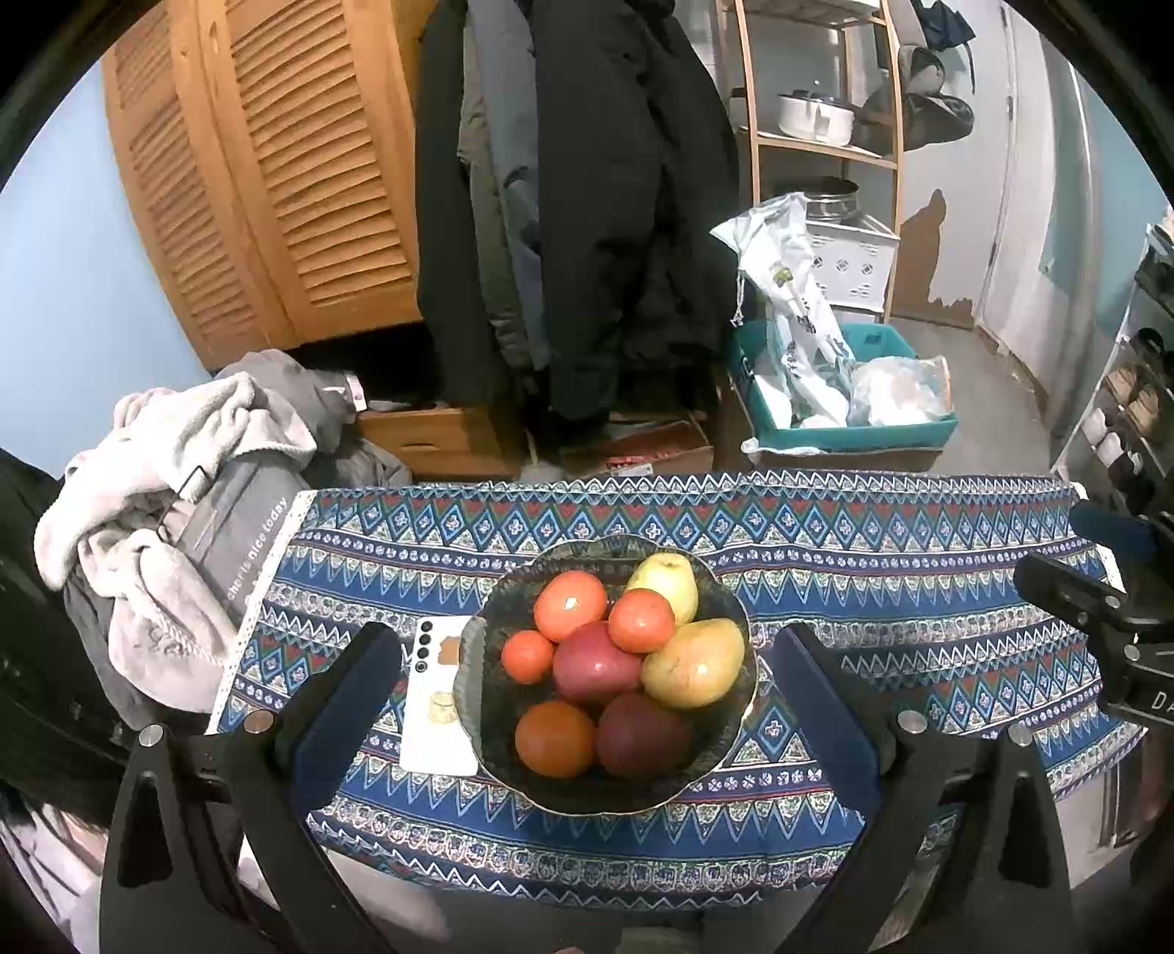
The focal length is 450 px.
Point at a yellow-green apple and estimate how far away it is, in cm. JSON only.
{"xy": [668, 577], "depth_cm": 34.0}
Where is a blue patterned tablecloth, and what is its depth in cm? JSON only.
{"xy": [881, 558], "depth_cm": 39.3}
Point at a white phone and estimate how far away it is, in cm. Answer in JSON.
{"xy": [434, 698], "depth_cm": 36.0}
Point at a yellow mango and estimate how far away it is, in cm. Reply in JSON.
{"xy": [694, 661], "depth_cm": 28.9}
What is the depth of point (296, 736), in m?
0.062
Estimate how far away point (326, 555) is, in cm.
45.5
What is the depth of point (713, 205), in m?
0.504
